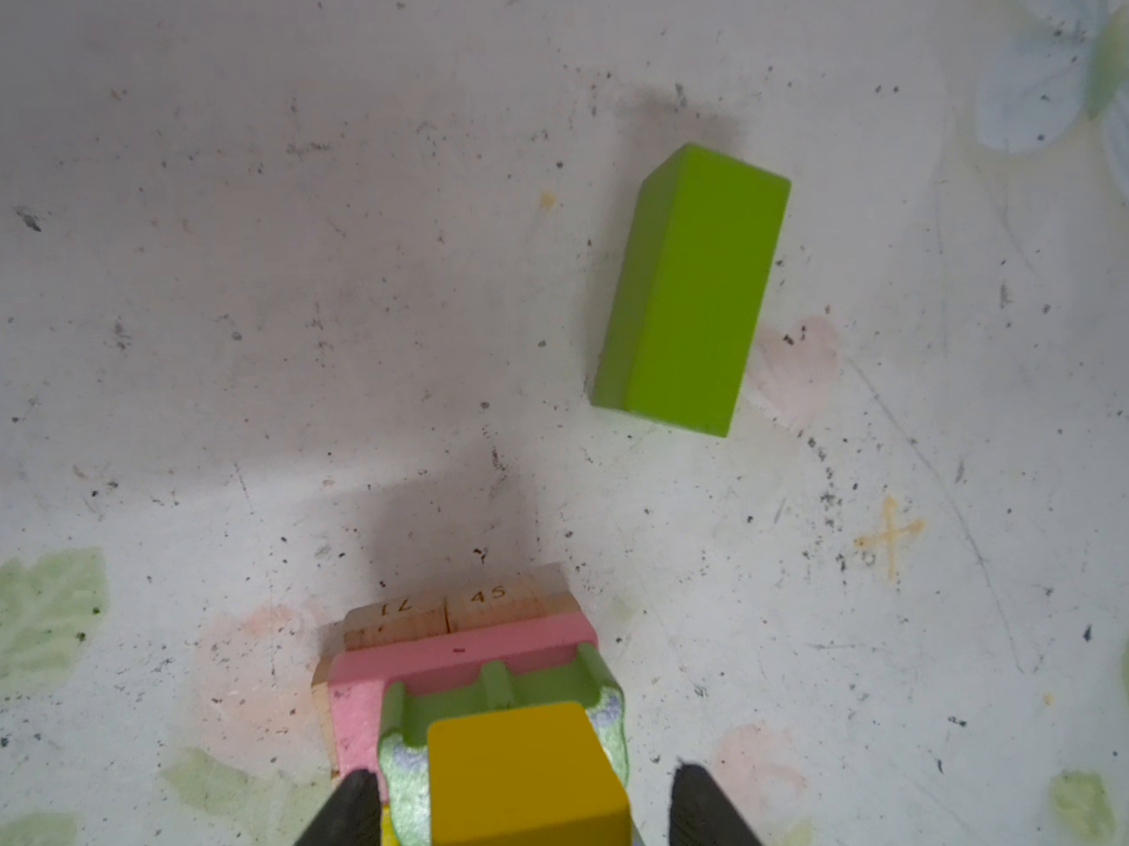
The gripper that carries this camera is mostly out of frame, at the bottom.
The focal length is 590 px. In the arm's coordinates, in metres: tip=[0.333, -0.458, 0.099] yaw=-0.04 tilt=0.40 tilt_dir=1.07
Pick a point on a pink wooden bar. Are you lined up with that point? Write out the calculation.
Pink wooden bar: pixel (464, 658)
Going straight down, the gripper lands at: (524, 810)
Gap right in the picture: about -0.005 m
Gap up in the picture: about 0.008 m
Picture right, in the arm's axes = (cos(yaw), sin(yaw)) = (cos(-0.04), sin(-0.04)) = (0.999, -0.040)
Picture up, in the arm's axes = (-sin(yaw), cos(yaw)) = (0.040, 0.999)
Move = gap right * picture right + gap up * picture up = -0.005 * (0.999, -0.040) + 0.008 * (0.040, 0.999) = (-0.005, 0.008) m
New position = tip + move = (0.333, -0.458) + (-0.005, 0.008) = (0.328, -0.450) m
Distance to move = sqrt((-0.005)^2 + 0.008^2) = 0.009 m
Lined up (within 0.02 m)? 0.009 < 0.02, so yes
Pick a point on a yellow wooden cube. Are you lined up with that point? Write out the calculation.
Yellow wooden cube: pixel (529, 836)
Going straight down, the gripper lands at: (524, 810)
Gap right in the picture: about -0.001 m
Gap up in the picture: about 0.004 m
Picture right, in the arm's axes = (cos(yaw), sin(yaw)) = (cos(-0.04), sin(-0.04)) = (0.999, -0.040)
Picture up, in the arm's axes = (-sin(yaw), cos(yaw)) = (0.040, 0.999)
Move = gap right * picture right + gap up * picture up = -0.001 * (0.999, -0.040) + 0.004 * (0.040, 0.999) = (-0.001, 0.004) m
New position = tip + move = (0.333, -0.458) + (-0.001, 0.004) = (0.332, -0.454) m
Distance to move = sqrt((-0.001)^2 + 0.004^2) = 0.004 m
Lined up (within 0.02 m)? 0.004 < 0.02, so yes
